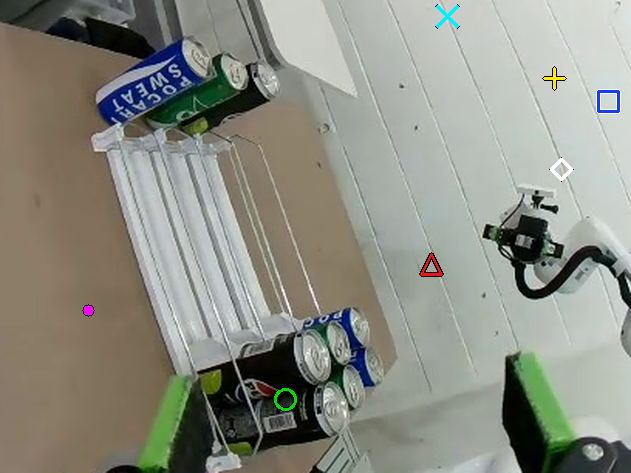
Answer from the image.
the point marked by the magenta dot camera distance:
0.49 m
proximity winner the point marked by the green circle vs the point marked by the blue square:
The point marked by the green circle
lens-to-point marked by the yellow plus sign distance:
1.88 m
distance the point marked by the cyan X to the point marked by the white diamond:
0.73 m
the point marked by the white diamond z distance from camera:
1.90 m
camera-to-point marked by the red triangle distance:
2.12 m
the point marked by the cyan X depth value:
1.99 m
